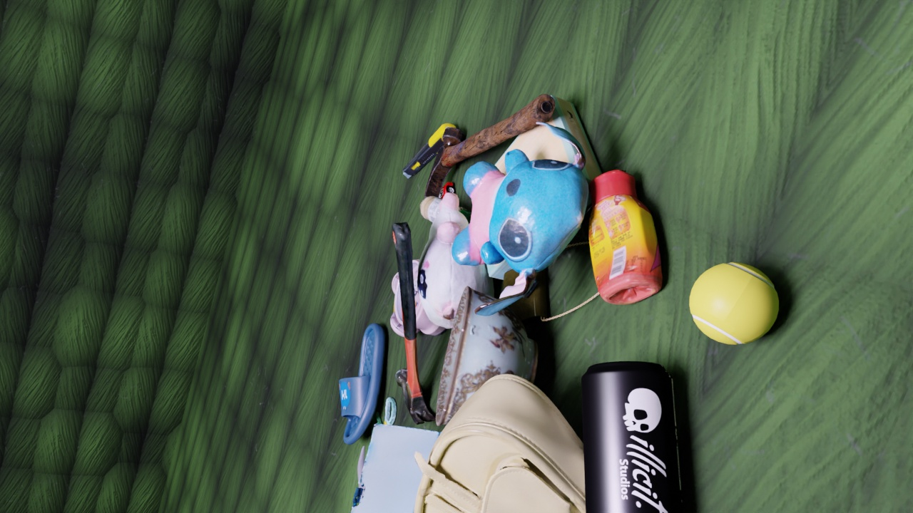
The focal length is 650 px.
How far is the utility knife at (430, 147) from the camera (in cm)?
112.8
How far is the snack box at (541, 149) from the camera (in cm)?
81.7
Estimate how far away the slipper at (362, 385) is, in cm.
113.8
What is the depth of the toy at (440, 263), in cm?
87.5
